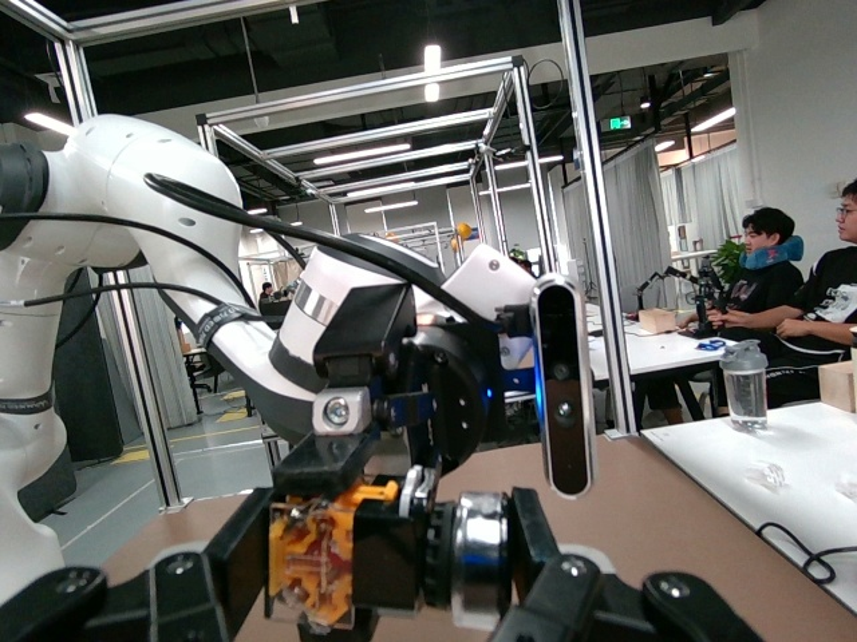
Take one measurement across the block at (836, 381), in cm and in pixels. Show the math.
Actual span ≈ 10.2 cm
Endpoints: (836, 363), (837, 407)
Span in pixels = √((837 − 836)² + (407 − 363)²) = 44 px
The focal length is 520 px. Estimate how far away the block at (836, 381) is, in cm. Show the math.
Depth = focal length × actual span ÷ span in pixels = 520 × 10.2 ÷ 44 = 120.5 cm
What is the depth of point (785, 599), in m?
0.632
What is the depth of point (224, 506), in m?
1.270
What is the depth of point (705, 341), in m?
2.043
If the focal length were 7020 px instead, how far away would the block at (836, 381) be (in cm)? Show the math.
Depth = focal length × actual span ÷ span in pixels = 7020 × 10.2 ÷ 44 = 1627.4 cm
